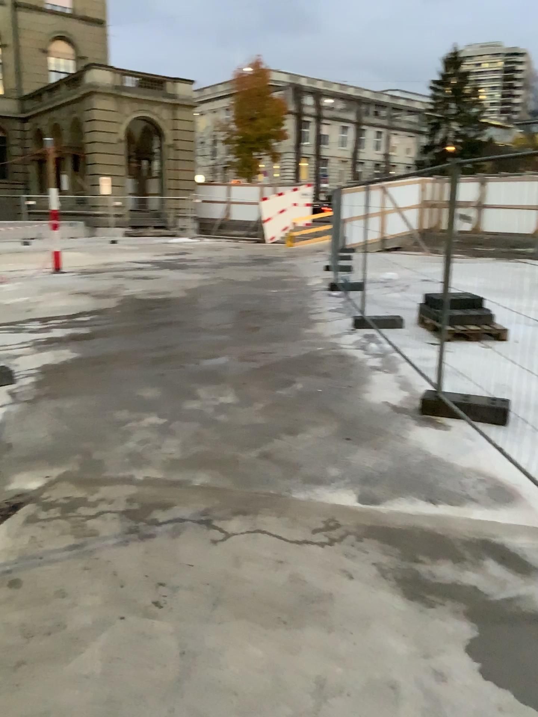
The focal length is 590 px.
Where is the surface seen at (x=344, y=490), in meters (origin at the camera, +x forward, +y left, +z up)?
(3.60, -0.46, -0.84)

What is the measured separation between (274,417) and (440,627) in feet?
8.53

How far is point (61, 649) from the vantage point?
2.17 metres

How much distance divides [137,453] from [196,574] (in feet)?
5.17

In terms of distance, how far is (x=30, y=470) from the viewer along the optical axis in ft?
12.7

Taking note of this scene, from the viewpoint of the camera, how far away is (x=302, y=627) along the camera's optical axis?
233 centimetres

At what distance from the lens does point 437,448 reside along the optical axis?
4.23 m

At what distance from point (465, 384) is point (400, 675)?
3.13 metres

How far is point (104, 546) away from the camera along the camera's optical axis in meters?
2.90

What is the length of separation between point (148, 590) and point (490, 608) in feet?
4.73

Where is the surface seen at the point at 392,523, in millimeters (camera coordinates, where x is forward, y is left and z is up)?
(3195, -668, -930)

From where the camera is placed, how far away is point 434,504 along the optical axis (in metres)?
3.43

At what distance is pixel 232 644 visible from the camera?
223 centimetres

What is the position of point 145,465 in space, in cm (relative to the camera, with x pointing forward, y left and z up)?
(393, 81, -76)

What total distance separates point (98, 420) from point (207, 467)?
1293mm

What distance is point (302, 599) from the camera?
2.51m

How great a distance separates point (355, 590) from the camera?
8.46 ft
